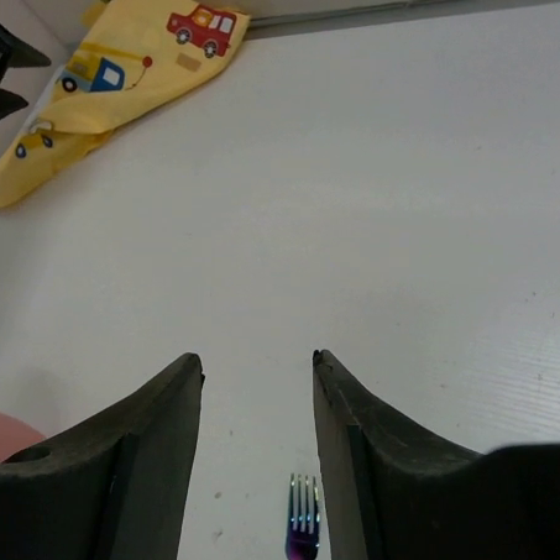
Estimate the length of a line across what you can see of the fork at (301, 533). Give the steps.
Actual size ≈ 2.1 cm
Opposite edges: (287, 533), (318, 535)
Apparent size = √((318 − 287)² + (535 − 533)²) = 31 px
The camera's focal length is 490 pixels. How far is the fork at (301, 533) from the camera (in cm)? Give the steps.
Distance from the camera = focal length × actual size ÷ apparent size = 490 × 2.1 ÷ 31 = 33.2 cm
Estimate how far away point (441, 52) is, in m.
0.46
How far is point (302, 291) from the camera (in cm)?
40.7
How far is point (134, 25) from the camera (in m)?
0.60
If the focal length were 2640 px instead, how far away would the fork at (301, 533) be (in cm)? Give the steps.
Distance from the camera = focal length × actual size ÷ apparent size = 2640 × 2.1 ÷ 31 = 178.8 cm
